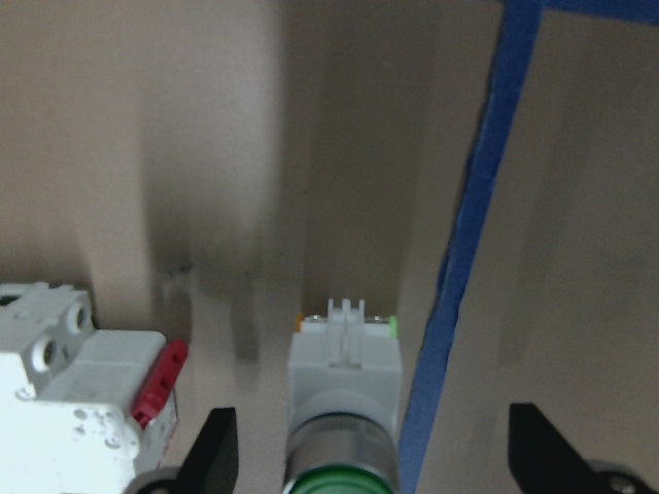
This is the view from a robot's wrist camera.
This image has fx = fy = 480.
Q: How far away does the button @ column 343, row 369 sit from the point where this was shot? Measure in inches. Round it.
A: 5 in or so.
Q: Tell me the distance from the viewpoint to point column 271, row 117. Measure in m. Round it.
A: 0.13 m, roughly.
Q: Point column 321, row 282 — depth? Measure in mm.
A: It's about 151 mm away.
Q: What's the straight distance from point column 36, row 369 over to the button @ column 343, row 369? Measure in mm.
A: It comes to 83 mm.
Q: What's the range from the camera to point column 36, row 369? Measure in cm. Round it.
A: Maybe 13 cm.
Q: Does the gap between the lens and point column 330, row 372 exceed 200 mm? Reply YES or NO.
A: NO
